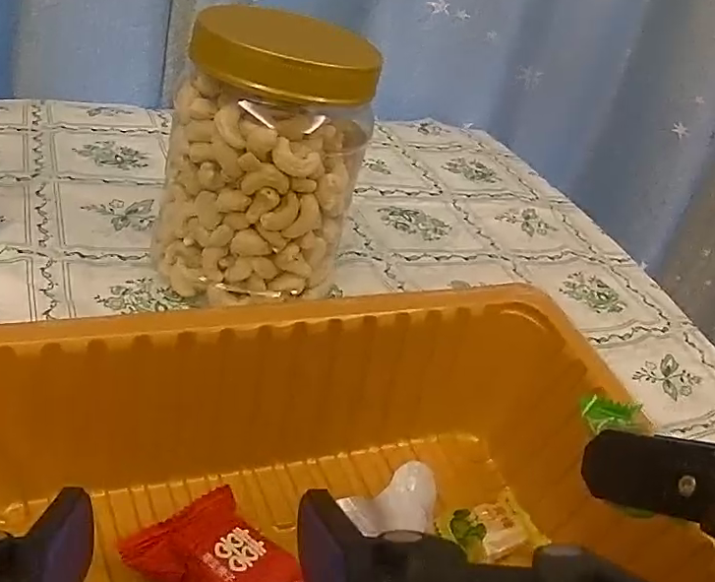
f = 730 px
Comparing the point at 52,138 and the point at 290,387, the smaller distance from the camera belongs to the point at 290,387.
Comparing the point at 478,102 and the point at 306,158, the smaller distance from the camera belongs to the point at 306,158.
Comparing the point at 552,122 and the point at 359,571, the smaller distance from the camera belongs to the point at 359,571.
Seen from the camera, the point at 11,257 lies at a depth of 0.356 meters.
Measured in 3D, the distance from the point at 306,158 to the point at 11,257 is 0.165 meters.
